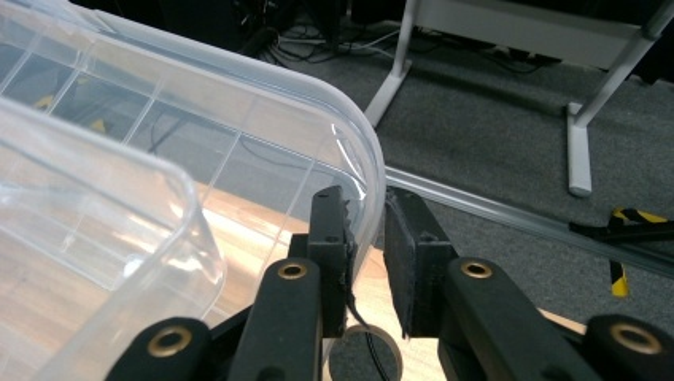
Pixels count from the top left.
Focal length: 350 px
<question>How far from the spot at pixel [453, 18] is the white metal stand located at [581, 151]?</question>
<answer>Around 673 millimetres</answer>
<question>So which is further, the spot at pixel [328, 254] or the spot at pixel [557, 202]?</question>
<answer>The spot at pixel [557, 202]</answer>
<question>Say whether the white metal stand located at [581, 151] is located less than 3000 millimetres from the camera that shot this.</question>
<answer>Yes</answer>
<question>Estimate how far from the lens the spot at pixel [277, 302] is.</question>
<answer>Around 62 millimetres</answer>
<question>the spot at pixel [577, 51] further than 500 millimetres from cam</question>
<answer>Yes</answer>
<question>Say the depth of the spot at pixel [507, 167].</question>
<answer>Around 1230 millimetres</answer>
